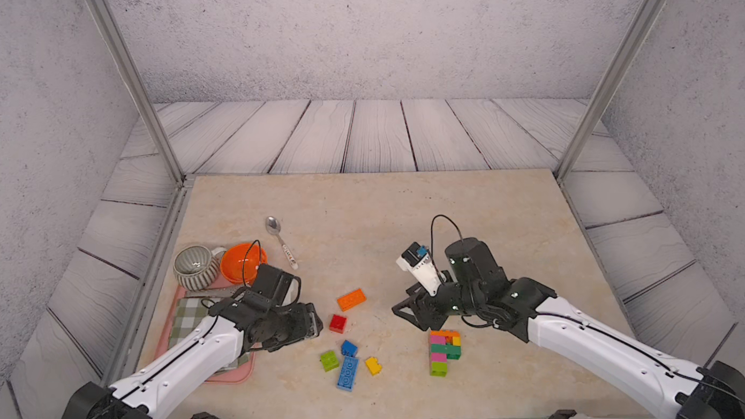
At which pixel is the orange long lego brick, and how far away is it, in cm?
(356, 297), 96.8 cm
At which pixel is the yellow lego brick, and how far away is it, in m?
(374, 368), 0.856 m
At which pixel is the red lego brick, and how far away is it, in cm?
(338, 323), 91.3 cm
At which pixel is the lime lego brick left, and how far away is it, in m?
(330, 360), 0.859 m
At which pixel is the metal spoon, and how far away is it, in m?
(272, 223), 1.095 m
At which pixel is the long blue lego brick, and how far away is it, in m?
(349, 367), 0.847 m
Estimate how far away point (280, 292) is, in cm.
69.9
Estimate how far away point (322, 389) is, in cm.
84.0
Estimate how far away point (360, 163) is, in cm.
124.6
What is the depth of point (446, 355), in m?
0.85
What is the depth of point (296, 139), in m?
1.18
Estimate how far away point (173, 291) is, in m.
0.97
